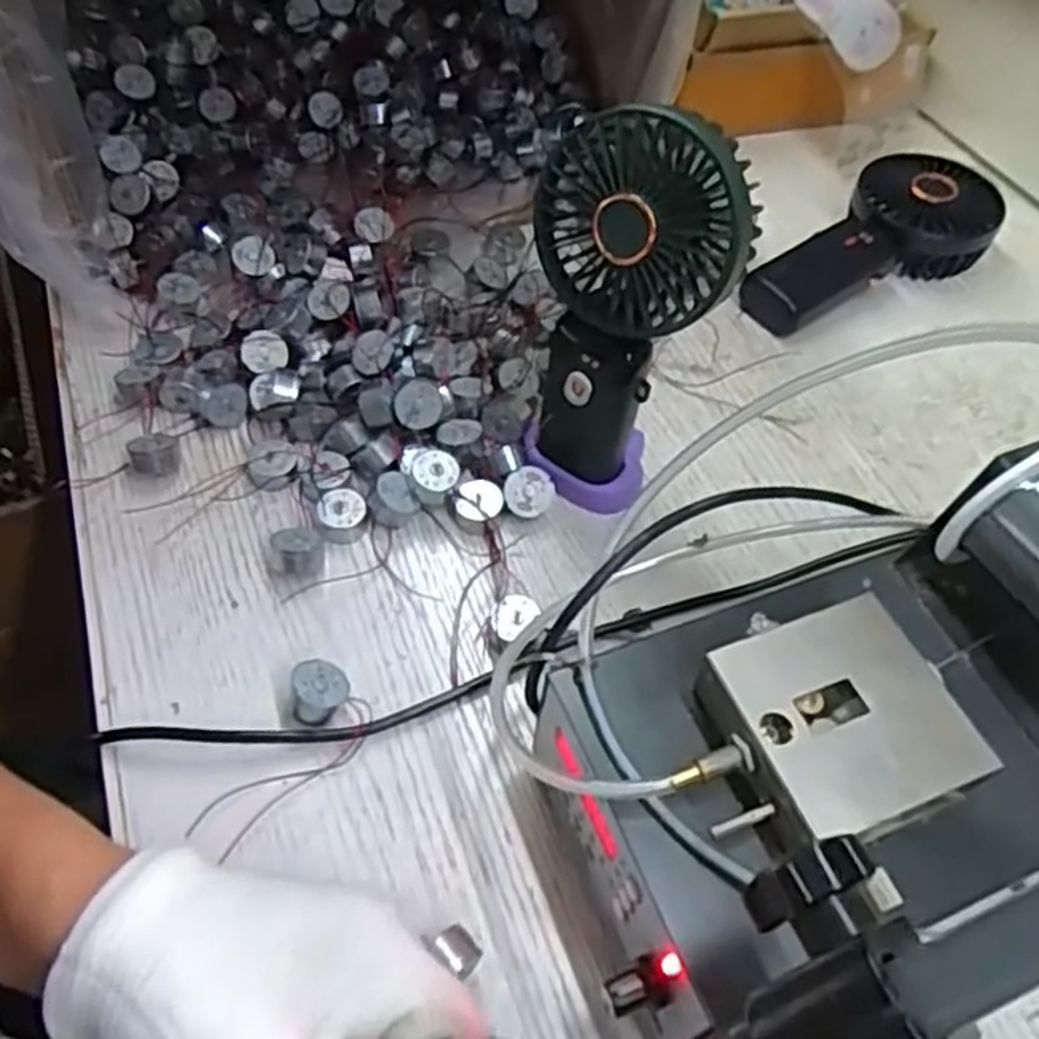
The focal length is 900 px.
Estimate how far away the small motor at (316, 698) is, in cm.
35.8
